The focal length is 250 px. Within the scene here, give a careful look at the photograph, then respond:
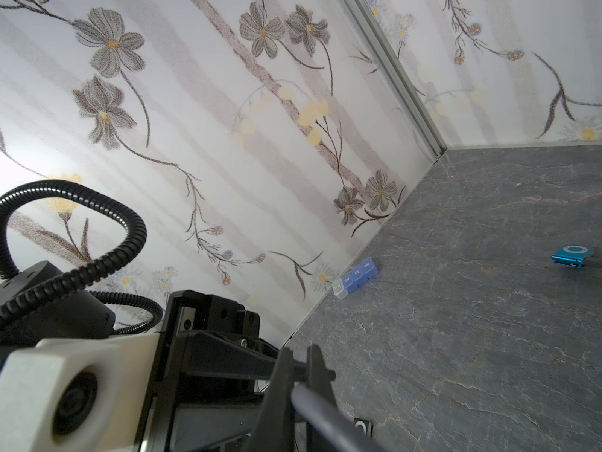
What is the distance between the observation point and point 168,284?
0.600 metres

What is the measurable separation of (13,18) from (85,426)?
2.181 ft

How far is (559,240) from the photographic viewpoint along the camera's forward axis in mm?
385

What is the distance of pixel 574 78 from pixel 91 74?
0.857 meters

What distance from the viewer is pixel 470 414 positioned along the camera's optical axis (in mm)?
333

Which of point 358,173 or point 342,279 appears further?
point 358,173

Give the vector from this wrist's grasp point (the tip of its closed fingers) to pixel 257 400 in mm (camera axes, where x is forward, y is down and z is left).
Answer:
(34, 34, 21)

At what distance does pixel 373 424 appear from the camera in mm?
404

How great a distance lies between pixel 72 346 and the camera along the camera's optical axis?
3.30 inches

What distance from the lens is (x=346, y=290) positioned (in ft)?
2.002

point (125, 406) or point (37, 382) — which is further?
point (125, 406)

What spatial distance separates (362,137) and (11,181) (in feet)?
2.482

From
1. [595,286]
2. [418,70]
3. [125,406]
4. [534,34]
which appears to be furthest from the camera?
[418,70]

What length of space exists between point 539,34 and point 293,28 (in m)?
0.454

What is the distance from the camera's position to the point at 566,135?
1.624 ft

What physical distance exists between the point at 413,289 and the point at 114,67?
0.704m

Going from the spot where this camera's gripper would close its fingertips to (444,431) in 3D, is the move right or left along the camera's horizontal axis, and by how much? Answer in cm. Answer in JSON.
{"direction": "right", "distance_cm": 18.7}

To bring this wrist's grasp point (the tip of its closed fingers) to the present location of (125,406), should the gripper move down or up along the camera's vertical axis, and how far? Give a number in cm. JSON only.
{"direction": "down", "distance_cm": 3.0}

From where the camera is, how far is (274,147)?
614 mm

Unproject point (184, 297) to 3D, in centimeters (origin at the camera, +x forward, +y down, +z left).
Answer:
(15.9, 4.2, 7.3)

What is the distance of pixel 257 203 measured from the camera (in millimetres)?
630

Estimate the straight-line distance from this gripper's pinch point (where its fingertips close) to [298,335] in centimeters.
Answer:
58.7

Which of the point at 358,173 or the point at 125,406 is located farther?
the point at 358,173

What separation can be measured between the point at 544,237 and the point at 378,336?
304 millimetres

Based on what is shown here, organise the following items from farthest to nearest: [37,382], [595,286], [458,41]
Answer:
[458,41] → [595,286] → [37,382]

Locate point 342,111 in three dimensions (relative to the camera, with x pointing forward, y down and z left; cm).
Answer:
(65.1, -27.5, -10.8)

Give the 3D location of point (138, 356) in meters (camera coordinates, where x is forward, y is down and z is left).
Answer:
(0.128, 0.061, 0.082)
